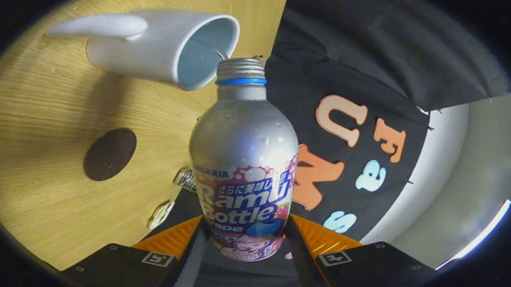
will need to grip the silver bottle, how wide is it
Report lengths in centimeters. ~5.4 centimetres
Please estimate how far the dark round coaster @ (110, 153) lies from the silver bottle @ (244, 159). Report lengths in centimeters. ~20.9 centimetres
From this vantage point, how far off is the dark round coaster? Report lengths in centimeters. ~20.4 centimetres
